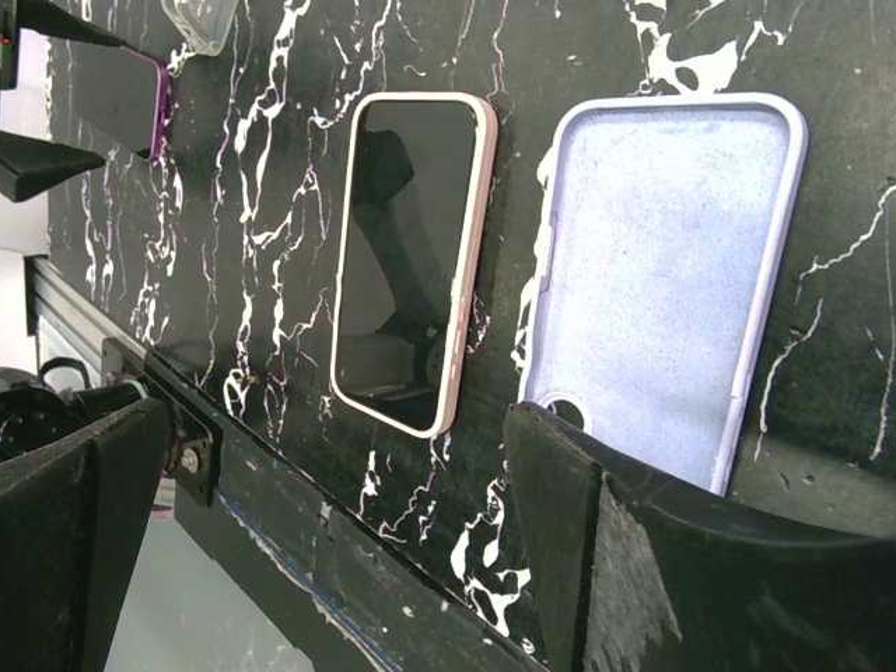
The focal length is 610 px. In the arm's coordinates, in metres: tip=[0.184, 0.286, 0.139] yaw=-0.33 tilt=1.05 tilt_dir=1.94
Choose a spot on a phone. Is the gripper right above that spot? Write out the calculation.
Phone: pixel (423, 133)
Spot straight below the gripper: (576, 356)
Gap right in the picture ≈ -0.068 m
Gap up in the picture ≈ 0.089 m
Picture right, in the arm's axes = (cos(yaw), sin(yaw)) = (cos(-0.33), sin(-0.33)) = (0.946, -0.324)
Picture up, in the arm's axes = (-sin(yaw), cos(yaw)) = (0.324, 0.946)
Move = gap right × picture right + gap up × picture up = -0.068 × (0.946, -0.324) + 0.089 × (0.324, 0.946) = (-0.035, 0.106) m
Target = tip + move = (0.184, 0.286) + (-0.035, 0.106) = (0.149, 0.392) m
Distance to move = √((-0.035)² + 0.106²) = 0.112 m
Lined up (within 0.02 m)? 0.112 ≥ 0.02, so no
